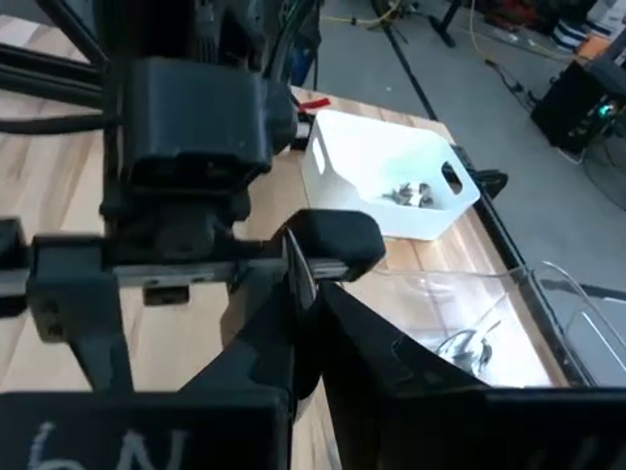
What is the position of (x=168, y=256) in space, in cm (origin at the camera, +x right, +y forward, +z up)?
(-5.9, 16.7, -0.9)

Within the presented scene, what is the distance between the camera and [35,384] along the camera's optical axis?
287 mm

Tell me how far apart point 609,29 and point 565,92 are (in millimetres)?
1627

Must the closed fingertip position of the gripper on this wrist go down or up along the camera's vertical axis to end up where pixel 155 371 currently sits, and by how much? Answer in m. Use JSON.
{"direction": "down", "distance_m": 0.090}

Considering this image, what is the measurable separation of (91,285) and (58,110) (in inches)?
18.03

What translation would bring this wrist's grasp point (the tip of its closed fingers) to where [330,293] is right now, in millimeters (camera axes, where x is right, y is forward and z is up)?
(3, -12, 4)

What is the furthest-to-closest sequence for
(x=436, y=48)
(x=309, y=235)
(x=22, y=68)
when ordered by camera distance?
1. (x=436, y=48)
2. (x=22, y=68)
3. (x=309, y=235)

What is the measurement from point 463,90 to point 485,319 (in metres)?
3.366

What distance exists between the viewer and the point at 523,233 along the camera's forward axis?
2337 millimetres

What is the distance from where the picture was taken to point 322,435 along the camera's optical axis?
343mm

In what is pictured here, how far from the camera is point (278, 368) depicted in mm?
64

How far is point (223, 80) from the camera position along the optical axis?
0.136 m

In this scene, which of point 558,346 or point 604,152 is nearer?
point 558,346

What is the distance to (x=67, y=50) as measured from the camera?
22.99 inches

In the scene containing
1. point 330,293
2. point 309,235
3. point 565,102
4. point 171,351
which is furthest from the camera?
point 565,102

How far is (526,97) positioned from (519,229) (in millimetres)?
1905

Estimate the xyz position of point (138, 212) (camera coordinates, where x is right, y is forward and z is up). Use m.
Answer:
(-0.068, 0.159, 0.009)

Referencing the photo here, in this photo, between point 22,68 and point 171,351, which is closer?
point 171,351

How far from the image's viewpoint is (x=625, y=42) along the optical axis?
3.151 meters

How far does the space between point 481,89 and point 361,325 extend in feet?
13.084

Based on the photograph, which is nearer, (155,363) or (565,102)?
(155,363)

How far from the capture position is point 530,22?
4697mm

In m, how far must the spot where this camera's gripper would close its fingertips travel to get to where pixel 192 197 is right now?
0.077

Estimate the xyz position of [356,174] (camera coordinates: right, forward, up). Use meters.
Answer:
(0.060, 0.610, 0.086)

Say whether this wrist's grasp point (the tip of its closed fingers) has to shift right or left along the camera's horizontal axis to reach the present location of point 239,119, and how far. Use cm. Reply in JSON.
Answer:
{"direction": "left", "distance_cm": 2.4}

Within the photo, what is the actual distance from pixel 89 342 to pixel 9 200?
1.070 feet

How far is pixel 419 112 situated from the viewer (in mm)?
2918
